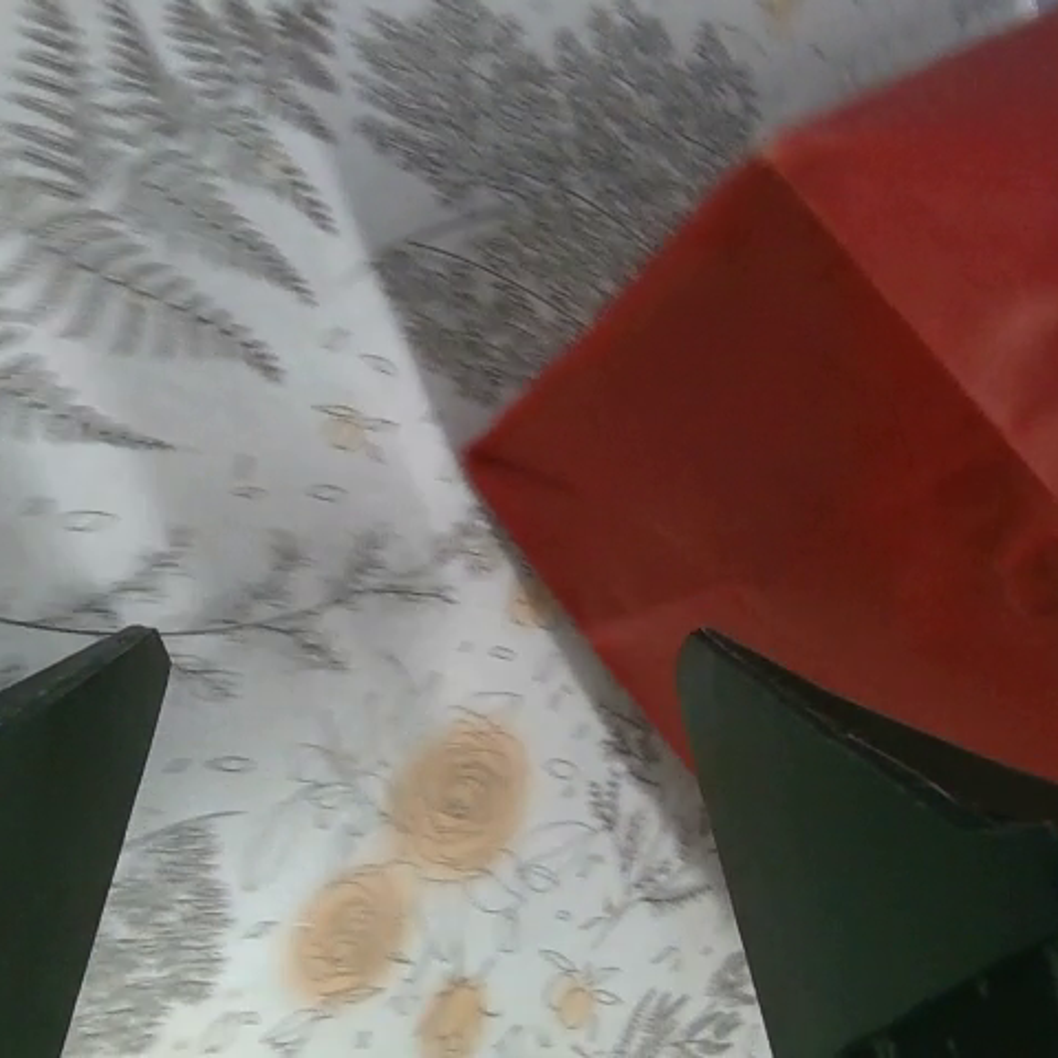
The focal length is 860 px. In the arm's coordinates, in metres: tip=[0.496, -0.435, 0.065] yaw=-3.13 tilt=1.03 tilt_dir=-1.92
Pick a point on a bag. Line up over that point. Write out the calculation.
Bag: at (838, 441)
Going straight down, the gripper lands at: (308, 633)
Offset right in the picture ≈ 0.040 m
Offset up in the picture ≈ 0.032 m
Picture right, in the arm's axes = (cos(yaw), sin(yaw)) = (cos(-3.13), sin(-3.13)) = (-1.000, -0.012)
Picture up, in the arm's axes = (-sin(yaw), cos(yaw)) = (0.012, -1.000)
Move = offset right · picture right + offset up · picture up = 0.040 · (-1.000, -0.012) + 0.032 · (0.012, -1.000) = (-0.040, -0.032) m
New position = tip + move = (0.496, -0.435) + (-0.040, -0.032) = (0.456, -0.467) m
Distance to move = √((-0.040)² + (-0.032)²) = 0.051 m
Lined up before moving (within 0.02 m)? 0.051 ≥ 0.02, so no
